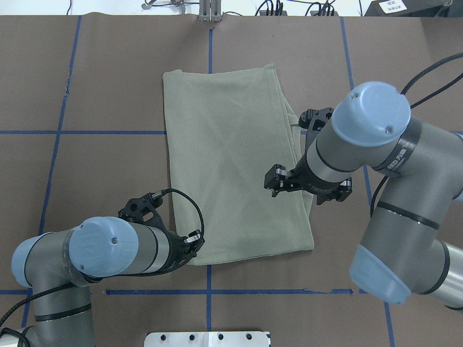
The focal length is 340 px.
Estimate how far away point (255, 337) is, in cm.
71.2
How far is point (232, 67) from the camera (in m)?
0.977
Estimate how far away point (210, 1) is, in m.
0.960
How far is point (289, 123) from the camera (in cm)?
90.0
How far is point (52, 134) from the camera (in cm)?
89.3
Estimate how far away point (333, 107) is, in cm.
93.3
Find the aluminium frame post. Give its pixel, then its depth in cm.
(210, 10), 99.1 cm
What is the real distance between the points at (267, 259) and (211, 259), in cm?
13.9
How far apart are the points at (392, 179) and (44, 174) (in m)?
0.785
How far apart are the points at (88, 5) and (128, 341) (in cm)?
109.7
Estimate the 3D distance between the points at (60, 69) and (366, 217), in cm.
92.5
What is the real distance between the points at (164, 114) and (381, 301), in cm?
69.4
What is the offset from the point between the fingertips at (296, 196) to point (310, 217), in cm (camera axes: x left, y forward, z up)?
-6.7, 13.7, -6.1
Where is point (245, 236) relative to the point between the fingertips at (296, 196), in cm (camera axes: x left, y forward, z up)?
9.4, 10.2, -10.0
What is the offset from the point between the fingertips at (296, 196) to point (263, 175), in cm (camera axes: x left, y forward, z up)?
4.5, 17.1, 4.1
